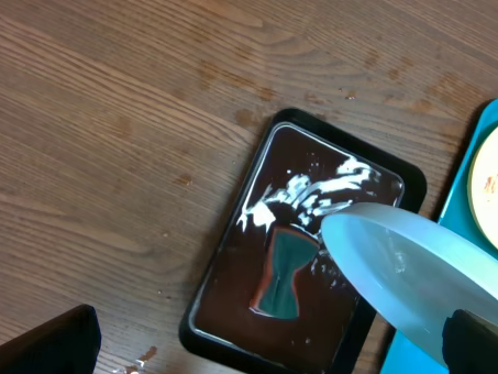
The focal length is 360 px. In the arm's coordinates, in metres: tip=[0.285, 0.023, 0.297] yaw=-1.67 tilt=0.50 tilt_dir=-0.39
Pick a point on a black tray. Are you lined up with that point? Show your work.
Black tray: pixel (263, 364)
Spot straight below the gripper: (229, 233)
Offset right in the image ≈ 0.040 m
Offset up in the image ≈ -0.146 m
Image right, in the arm's axes = (cos(yaw), sin(yaw)) = (cos(-1.67), sin(-1.67)) = (-0.099, -0.995)
Image up, in the arm's axes = (-sin(yaw), cos(yaw)) = (0.995, -0.099)
Move = offset right × image right + offset up × image up = 0.040 × (-0.099, -0.995) + (-0.146) × (0.995, -0.099) = (-0.149, -0.025) m
Goal = tip + move = (0.285, 0.023) + (-0.149, -0.025) = (0.136, -0.002) m
Length of the move = √((-0.149)² + (-0.025)²) = 0.151 m
Lined up (within 0.02 m)? 0.151 ≥ 0.02, so no
